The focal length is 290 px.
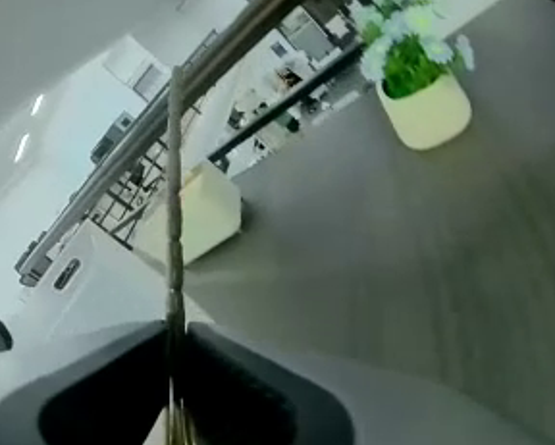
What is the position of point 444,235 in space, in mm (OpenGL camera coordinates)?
(166, -17, -292)

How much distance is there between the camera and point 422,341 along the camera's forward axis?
251 mm

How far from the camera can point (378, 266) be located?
329 mm

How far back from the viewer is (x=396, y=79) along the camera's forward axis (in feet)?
0.971

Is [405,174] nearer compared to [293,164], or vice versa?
[405,174]

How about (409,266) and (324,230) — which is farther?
(324,230)

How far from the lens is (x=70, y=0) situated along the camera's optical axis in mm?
2441

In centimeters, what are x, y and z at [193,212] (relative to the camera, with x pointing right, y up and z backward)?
(-14.5, 1.5, -49.9)

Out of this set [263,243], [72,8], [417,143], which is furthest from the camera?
[72,8]

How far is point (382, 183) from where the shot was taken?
0.392 metres

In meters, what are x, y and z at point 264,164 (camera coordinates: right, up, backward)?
(-0.026, 0.132, -0.670)

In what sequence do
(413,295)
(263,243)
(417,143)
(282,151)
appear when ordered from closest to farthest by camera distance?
(413,295)
(417,143)
(263,243)
(282,151)

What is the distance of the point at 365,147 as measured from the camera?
1.505 ft

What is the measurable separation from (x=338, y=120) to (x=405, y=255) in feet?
1.107

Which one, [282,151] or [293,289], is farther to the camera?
[282,151]

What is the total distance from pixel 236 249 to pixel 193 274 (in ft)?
0.377

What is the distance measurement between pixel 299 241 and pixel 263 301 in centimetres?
10.1

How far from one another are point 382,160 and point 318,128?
8.77 inches

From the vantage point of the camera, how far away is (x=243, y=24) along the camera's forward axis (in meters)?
0.527

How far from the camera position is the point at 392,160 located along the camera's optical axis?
401 millimetres

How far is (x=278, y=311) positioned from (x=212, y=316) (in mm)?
135

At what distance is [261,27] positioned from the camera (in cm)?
53.5

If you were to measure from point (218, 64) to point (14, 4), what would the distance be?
3.471m
